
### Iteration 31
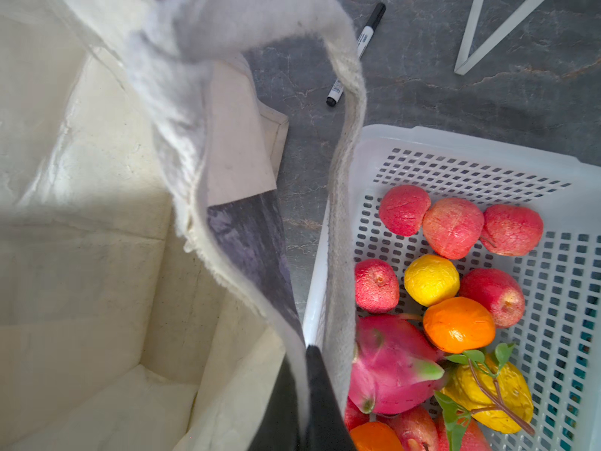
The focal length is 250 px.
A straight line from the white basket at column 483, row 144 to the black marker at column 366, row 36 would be 20.3 centimetres long.
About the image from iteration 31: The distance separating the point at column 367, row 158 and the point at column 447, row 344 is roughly 18.5 centimetres.

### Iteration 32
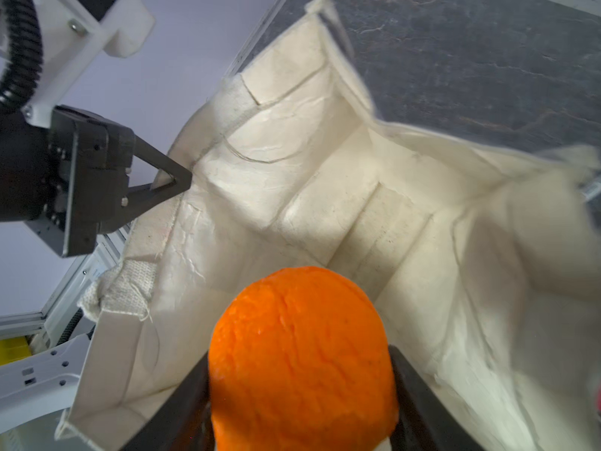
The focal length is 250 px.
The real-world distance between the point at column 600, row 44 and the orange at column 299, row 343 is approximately 52.5 centimetres.

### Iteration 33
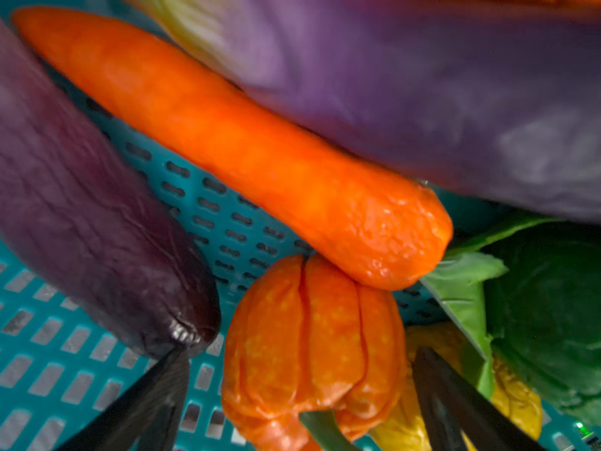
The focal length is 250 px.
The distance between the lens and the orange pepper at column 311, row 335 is 7.5 centimetres.
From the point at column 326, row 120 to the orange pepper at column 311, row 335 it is 5.6 centimetres.
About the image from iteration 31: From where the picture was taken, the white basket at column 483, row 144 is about 21.9 centimetres away.
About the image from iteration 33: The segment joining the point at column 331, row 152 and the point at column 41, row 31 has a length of 8.3 centimetres.
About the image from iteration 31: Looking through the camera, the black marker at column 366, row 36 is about 31.7 centimetres away.
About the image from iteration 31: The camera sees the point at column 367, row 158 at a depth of 25.1 centimetres.
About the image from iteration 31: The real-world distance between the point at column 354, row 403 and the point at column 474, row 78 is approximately 38.7 centimetres.
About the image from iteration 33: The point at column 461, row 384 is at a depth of 7.2 centimetres.
